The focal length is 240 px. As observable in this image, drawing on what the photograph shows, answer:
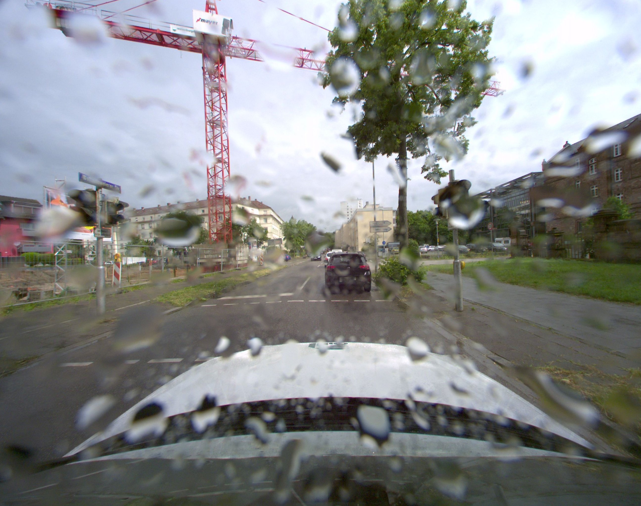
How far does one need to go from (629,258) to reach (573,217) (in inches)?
1824

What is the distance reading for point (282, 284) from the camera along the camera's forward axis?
1190 centimetres

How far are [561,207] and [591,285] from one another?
2271 inches

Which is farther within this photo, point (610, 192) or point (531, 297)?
point (610, 192)

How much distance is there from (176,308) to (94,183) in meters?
3.88

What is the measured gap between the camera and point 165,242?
4416 centimetres

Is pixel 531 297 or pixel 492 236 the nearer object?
pixel 531 297

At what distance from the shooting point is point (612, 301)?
17.4 feet

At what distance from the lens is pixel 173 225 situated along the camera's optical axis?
1631 inches

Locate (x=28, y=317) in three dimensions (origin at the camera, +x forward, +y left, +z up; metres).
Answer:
(6.07, 7.52, -1.66)

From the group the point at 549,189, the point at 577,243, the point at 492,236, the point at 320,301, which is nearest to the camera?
the point at 320,301

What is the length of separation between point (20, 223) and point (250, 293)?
6070 centimetres

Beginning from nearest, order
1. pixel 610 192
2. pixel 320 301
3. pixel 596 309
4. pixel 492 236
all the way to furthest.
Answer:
pixel 596 309 → pixel 320 301 → pixel 610 192 → pixel 492 236

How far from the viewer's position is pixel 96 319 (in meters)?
5.83

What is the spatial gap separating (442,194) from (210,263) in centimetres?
2861

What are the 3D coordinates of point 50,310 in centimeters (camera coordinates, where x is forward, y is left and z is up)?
(690, 788, -168)

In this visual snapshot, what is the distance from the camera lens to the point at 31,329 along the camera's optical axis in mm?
5025

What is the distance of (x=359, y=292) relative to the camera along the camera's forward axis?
8.86 m

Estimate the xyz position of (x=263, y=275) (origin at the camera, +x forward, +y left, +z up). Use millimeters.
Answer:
(17525, 4461, -1696)

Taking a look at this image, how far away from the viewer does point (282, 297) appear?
8.29m

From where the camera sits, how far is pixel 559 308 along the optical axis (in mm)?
5023

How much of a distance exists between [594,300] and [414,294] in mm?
4021

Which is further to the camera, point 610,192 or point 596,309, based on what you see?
point 610,192
